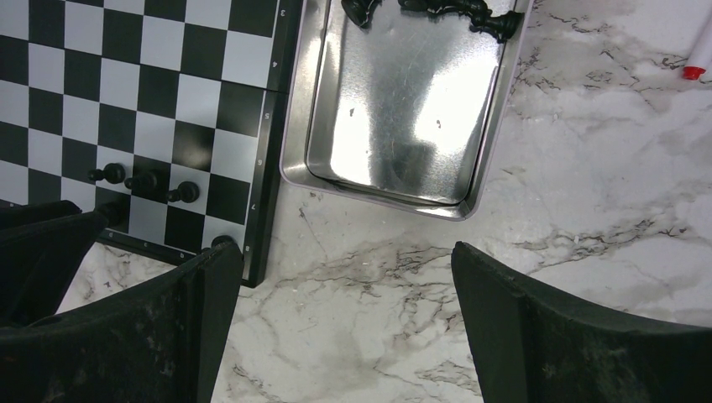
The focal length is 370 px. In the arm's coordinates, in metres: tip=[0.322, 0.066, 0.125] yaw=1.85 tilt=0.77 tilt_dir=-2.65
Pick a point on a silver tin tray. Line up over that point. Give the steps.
Silver tin tray: pixel (401, 84)
Going straight down, the gripper lands at: (382, 210)
Gap right in the picture ≈ 0.014 m
Gap up in the picture ≈ 0.084 m
Picture right, in the arm's axes = (cos(yaw), sin(yaw)) = (cos(1.85), sin(1.85)) = (-0.276, 0.961)
Picture up, in the arm's axes = (-sin(yaw), cos(yaw)) = (-0.961, -0.276)
Move = gap right × picture right + gap up × picture up = 0.014 × (-0.276, 0.961) + 0.084 × (-0.961, -0.276) = (-0.085, -0.010) m
New position = tip + move = (0.322, 0.066) + (-0.085, -0.010) = (0.237, 0.056) m
Distance to move = √((-0.085)² + (-0.010)²) = 0.086 m
Lined up to begin with (within 0.02 m)? 0.086 ≥ 0.02, so no
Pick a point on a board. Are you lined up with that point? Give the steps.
Board: pixel (144, 83)
Going straight down, the gripper lands at: (382, 210)
Gap right in the picture ≈ -0.166 m
Gap up in the picture ≈ 0.090 m
Picture right, in the arm's axes = (cos(yaw), sin(yaw)) = (cos(1.85), sin(1.85)) = (-0.276, 0.961)
Picture up, in the arm's axes = (-sin(yaw), cos(yaw)) = (-0.961, -0.276)
Move = gap right × picture right + gap up × picture up = -0.166 × (-0.276, 0.961) + 0.090 × (-0.961, -0.276) = (-0.041, -0.184) m
New position = tip + move = (0.322, 0.066) + (-0.041, -0.184) = (0.281, -0.118) m
Distance to move = √((-0.041)² + (-0.184)²) = 0.189 m
Lined up (within 0.02 m)? 0.189 ≥ 0.02, so no
